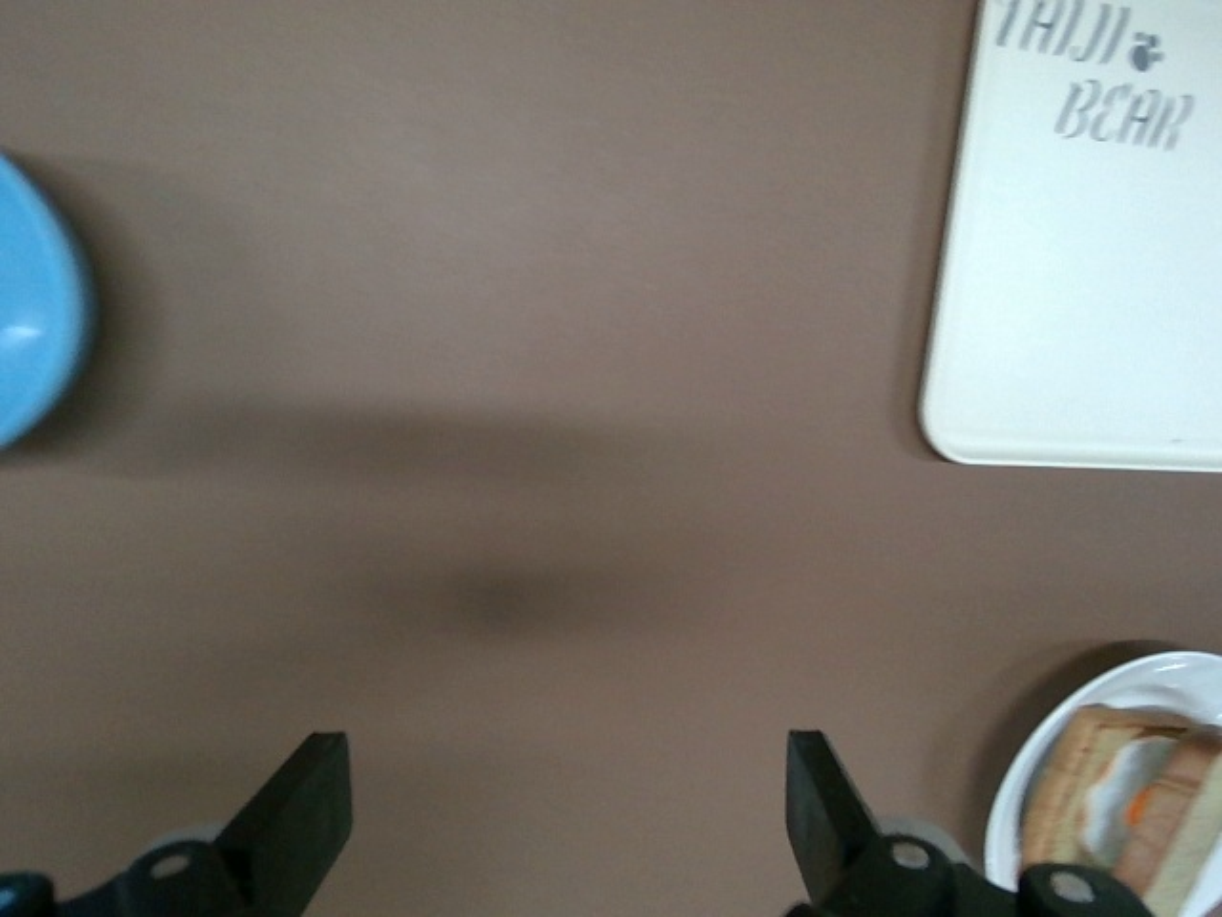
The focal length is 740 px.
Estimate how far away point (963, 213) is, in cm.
38.9
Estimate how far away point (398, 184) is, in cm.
32.9
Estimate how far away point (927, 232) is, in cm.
38.8
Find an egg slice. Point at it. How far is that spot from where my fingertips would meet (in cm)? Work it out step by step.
Where the fingertips would meet: at (570, 747), depth ≈ 16.4 cm
Egg slice: at (1114, 801), depth ≈ 45.2 cm
Ahead = object depth - fingertip depth = 45.2 - 16.4 = 28.8 cm
Right of the fingertips ≈ 31.7 cm
Down from the fingertips ≈ 14.4 cm
Straight-line distance = sqrt(ahead^2 + right^2 + down^2) = sqrt(28.8^2 + 31.7^2 + 14.4^2) = 45.2 cm
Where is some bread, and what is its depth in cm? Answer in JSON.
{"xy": [1173, 839], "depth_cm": 41.4}
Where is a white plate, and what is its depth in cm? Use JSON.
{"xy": [1180, 682], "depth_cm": 46.8}
